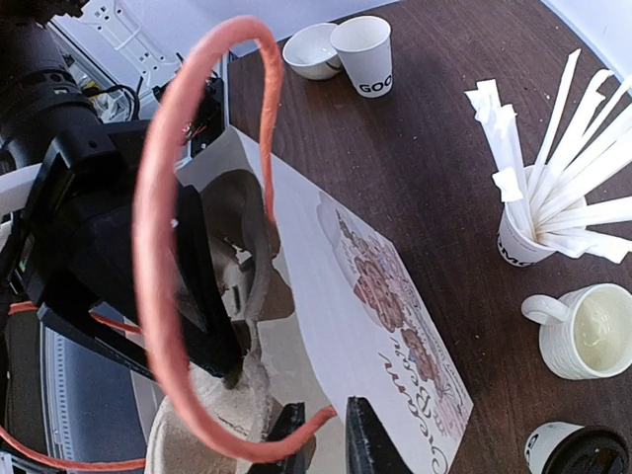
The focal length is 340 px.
Can you confirm the black-lidded cup near x=560, y=448 lies to the right of the end effector?
[1] No
[2] Yes
2
wrist view, fingers at the black-lidded cup near x=560, y=448, up or down?
[1] up
[2] down
2
how much further does the gripper need to advance to be level with the black-lidded cup near x=560, y=448
[1] 16.5 centimetres
[2] 8.1 centimetres
[3] 4.0 centimetres
3
